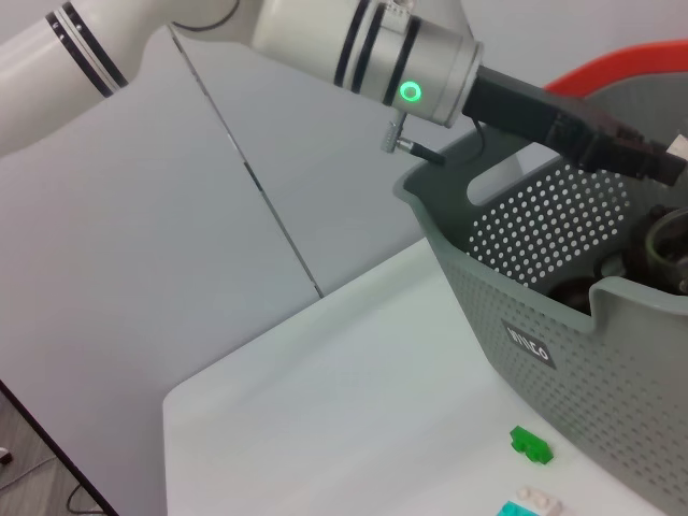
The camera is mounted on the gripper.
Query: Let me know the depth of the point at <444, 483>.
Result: It's roughly 49.9 cm from the lens.
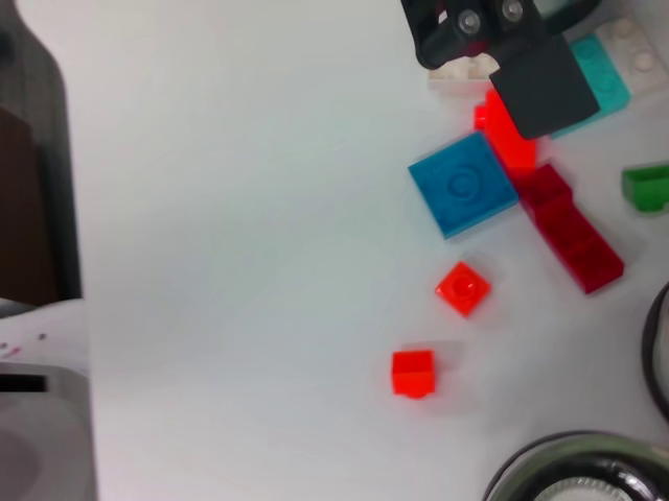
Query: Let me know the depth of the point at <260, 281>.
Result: It's roughly 26.0 cm from the lens.
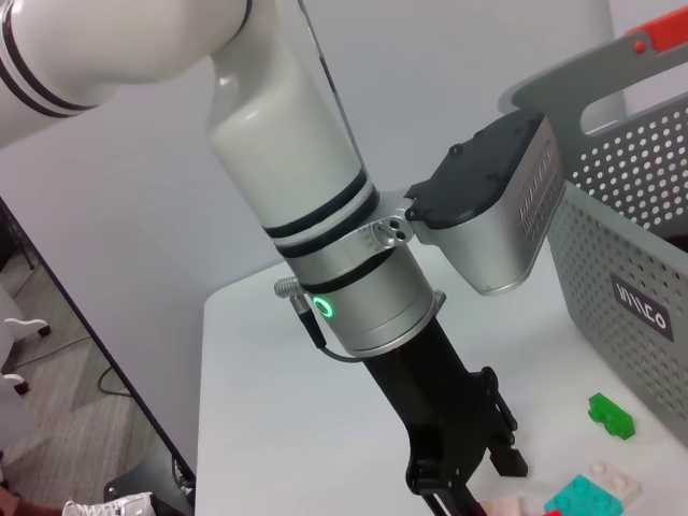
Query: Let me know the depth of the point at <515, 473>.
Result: It's roughly 41.9 cm from the lens.
